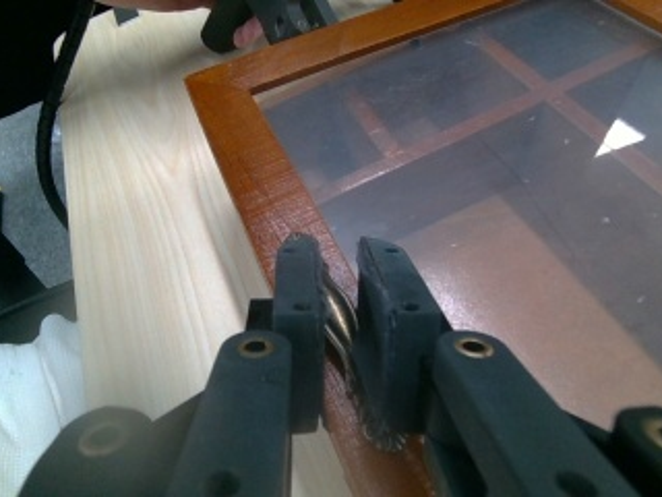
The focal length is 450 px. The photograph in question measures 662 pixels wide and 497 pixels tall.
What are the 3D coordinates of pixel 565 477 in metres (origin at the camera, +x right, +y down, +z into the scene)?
(0.025, 0.025, 0.050)

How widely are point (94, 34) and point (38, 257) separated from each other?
39.76 inches

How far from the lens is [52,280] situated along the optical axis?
1.123 m

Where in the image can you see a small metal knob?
(338, 319)

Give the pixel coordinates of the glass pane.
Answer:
[520,195]

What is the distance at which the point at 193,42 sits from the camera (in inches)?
13.70

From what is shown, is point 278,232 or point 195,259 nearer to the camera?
point 278,232

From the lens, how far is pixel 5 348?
316 millimetres

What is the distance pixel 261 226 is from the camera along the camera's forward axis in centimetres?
14.8

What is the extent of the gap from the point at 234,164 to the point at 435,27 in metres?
0.121

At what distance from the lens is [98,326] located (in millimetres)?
222

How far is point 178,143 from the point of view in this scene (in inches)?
11.28

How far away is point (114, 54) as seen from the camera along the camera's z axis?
361 mm

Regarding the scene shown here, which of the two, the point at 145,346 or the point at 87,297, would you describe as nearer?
the point at 145,346

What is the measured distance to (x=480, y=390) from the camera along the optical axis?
6.2cm

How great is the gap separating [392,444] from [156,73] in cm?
33.5

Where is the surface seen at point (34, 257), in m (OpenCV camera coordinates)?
(-0.818, 0.026, 1.175)

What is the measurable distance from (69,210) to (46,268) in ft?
3.497

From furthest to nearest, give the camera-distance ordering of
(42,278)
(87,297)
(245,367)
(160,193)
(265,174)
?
(42,278), (160,193), (87,297), (265,174), (245,367)
